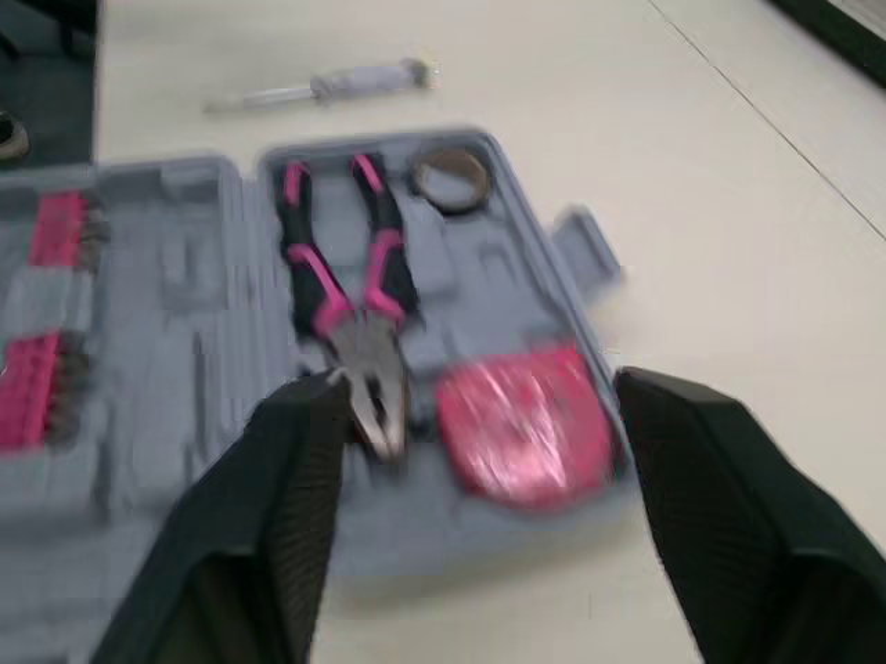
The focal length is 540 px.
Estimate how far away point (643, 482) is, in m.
0.093
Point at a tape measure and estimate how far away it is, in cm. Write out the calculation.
Position in the image: (526, 423)
Endpoints: (495, 355), (555, 505)
Apparent size = √((555 − 495)² + (505 − 355)²) = 162 px
Real size ≈ 5.7 cm
Distance from the camera = focal length × real size / apparent size = 540 × 5.7 / 162 = 19.0 cm
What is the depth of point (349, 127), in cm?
30.9
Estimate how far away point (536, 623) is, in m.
0.172
